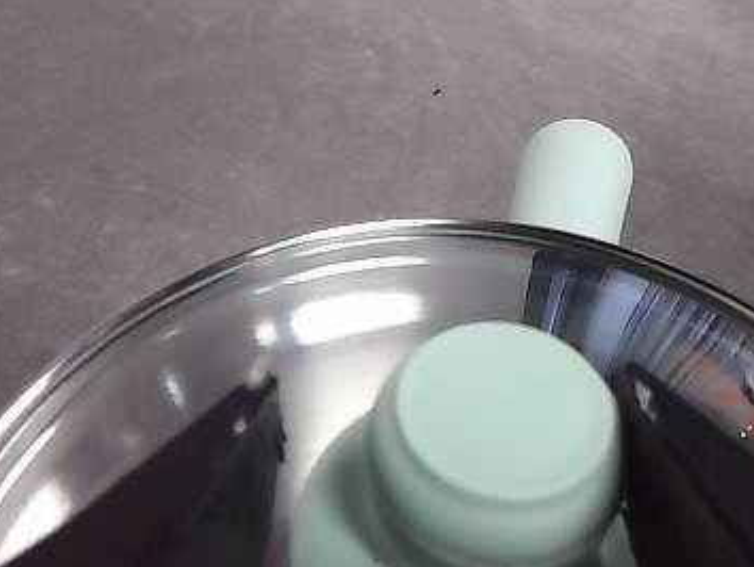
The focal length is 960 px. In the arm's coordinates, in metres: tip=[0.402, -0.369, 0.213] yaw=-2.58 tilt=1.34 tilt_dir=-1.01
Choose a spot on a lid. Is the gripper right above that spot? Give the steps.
Lid: pixel (324, 310)
Where the gripper would land: (454, 399)
Offset right in the image ≈ -0.023 m
Offset up in the image ≈ 0.046 m
Image right, in the arm's axes = (cos(yaw), sin(yaw)) = (cos(-2.58), sin(-2.58)) = (-0.846, -0.533)
Image up, in the arm's axes = (-sin(yaw), cos(yaw)) = (0.533, -0.846)
Move = offset right × image right + offset up × image up = -0.023 × (-0.846, -0.533) + 0.046 × (0.533, -0.846) = (0.044, -0.027) m
Goal = tip + move = (0.402, -0.369) + (0.044, -0.027) = (0.446, -0.396) m
Length of the move = √(0.044² + (-0.027)²) = 0.052 m
Lined up (within 0.02 m)? 0.052 ≥ 0.02, so no
